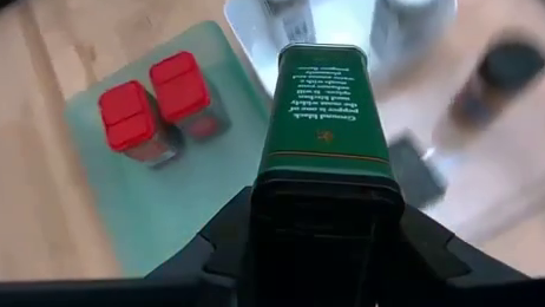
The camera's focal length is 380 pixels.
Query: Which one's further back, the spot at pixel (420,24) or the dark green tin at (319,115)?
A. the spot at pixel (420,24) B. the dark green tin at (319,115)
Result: A. the spot at pixel (420,24)
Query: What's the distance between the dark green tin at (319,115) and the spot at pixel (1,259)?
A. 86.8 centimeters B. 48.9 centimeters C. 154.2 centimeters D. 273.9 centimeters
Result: B. 48.9 centimeters
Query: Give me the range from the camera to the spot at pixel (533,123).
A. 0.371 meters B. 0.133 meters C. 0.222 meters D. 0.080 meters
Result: A. 0.371 meters
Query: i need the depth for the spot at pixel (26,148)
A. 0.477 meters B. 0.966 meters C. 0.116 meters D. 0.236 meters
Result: A. 0.477 meters
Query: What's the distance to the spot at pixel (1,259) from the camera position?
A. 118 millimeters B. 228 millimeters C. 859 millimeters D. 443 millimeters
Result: D. 443 millimeters
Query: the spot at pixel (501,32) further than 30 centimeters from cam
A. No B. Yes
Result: B. Yes
